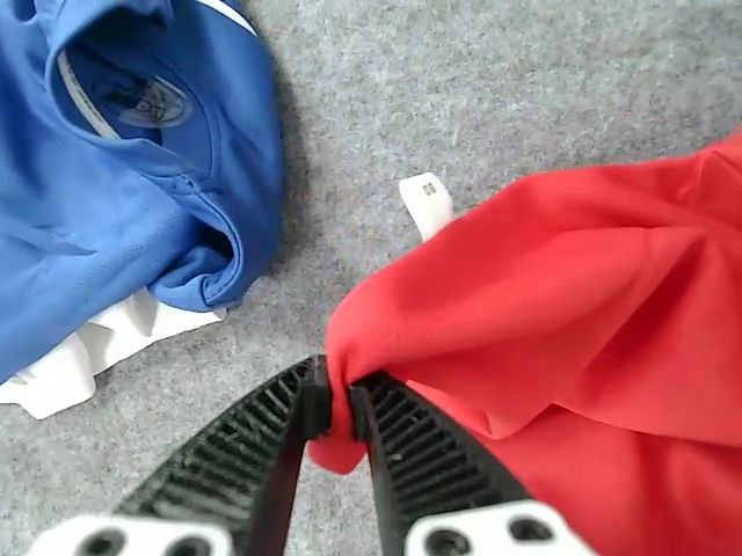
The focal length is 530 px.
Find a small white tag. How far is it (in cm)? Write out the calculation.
Pixel: (427, 202)
Edge pixels: (409, 212), (449, 192)
Size in pixels = sqrt((449 - 409)**2 + (212 - 192)**2) = 45 px
Physical size ~ 1.7 cm
Distance from the camera = focal length * physical size / size in pixels = 530 * 1.7 / 45 = 20.0 cm
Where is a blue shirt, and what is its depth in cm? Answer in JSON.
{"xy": [104, 209], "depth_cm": 20.2}
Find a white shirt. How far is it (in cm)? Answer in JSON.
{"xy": [82, 353], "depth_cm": 22.8}
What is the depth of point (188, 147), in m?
0.197
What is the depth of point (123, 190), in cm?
20.4
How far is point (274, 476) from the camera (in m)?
0.090
